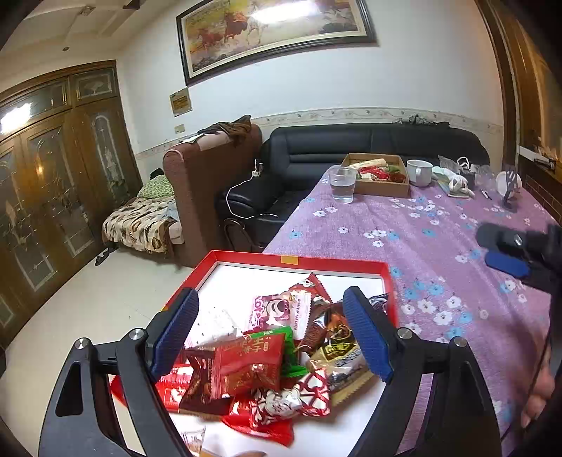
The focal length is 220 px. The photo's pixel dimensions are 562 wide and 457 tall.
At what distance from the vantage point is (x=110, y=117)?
2081 millimetres

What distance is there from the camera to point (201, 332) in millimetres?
192

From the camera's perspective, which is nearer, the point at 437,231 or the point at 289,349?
the point at 289,349

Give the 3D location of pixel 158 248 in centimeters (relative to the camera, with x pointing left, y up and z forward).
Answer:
(89.2, -14.3, 156.5)

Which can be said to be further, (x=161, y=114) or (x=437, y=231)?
(x=161, y=114)

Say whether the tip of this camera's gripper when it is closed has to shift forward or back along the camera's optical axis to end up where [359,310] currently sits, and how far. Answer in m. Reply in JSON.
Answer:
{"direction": "back", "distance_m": 0.042}

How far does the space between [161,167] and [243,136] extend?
68.58 inches

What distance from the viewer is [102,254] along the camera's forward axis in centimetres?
209.8

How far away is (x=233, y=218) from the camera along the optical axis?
1384mm

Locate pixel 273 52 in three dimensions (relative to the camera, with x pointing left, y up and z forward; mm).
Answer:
(-25, 1524, 1399)

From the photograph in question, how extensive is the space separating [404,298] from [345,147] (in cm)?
142.3

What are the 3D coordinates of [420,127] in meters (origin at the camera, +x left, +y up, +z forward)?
(-1.114, 0.769, 1.188)

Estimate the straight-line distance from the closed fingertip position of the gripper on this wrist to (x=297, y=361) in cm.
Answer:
7.8

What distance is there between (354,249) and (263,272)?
0.154 meters

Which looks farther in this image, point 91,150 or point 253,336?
point 91,150

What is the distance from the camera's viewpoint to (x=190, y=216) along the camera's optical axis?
4.287ft

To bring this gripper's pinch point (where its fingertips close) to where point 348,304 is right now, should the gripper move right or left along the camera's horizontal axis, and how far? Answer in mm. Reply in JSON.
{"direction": "right", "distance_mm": 40}

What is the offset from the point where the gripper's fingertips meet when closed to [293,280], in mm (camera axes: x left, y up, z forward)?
(-32, -32, 158)

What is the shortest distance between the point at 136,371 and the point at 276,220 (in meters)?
1.213

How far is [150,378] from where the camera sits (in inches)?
1.95

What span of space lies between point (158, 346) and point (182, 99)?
2591 millimetres

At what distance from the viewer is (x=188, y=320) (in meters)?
0.090

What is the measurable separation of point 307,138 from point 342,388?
163.2 cm

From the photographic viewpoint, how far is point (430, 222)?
0.353m

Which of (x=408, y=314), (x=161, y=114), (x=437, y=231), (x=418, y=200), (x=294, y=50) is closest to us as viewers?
(x=408, y=314)

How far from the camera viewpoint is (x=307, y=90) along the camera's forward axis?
151.4 centimetres

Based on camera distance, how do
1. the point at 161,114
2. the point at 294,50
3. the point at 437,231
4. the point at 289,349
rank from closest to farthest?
1. the point at 289,349
2. the point at 437,231
3. the point at 294,50
4. the point at 161,114
